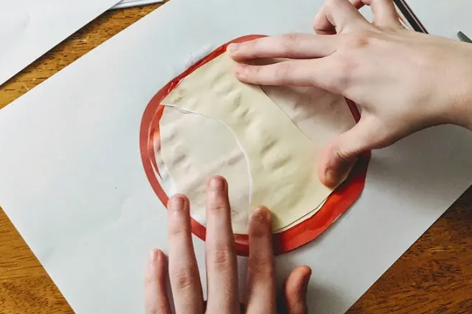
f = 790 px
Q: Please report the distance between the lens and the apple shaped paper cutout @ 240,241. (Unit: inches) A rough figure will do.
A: 21 inches
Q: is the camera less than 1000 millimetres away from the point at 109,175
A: Yes
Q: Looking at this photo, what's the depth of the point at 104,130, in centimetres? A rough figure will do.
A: 54 centimetres
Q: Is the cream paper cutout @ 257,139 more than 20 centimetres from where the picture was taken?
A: Yes
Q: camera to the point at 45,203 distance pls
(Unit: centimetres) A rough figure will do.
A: 52 centimetres
